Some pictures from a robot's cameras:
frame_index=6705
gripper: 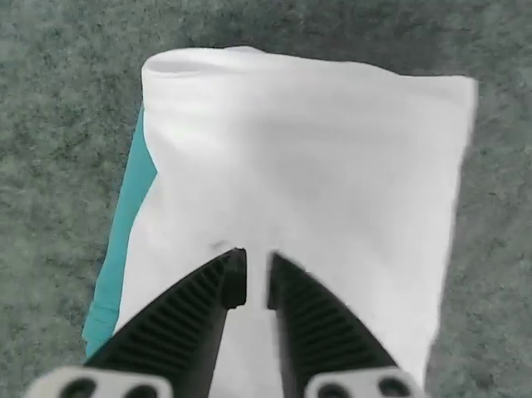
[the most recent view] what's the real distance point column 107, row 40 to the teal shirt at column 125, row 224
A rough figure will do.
11 centimeters

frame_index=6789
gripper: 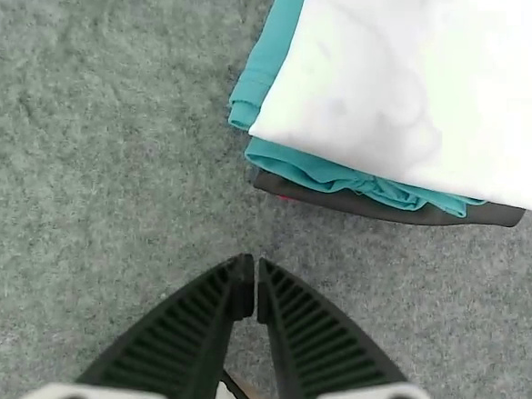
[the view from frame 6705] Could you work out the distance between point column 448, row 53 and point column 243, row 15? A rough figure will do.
13 centimeters

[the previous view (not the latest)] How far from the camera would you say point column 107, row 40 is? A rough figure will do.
22 centimeters

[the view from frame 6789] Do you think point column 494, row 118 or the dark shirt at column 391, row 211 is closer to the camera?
point column 494, row 118

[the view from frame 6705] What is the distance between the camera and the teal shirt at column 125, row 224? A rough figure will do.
19 centimeters

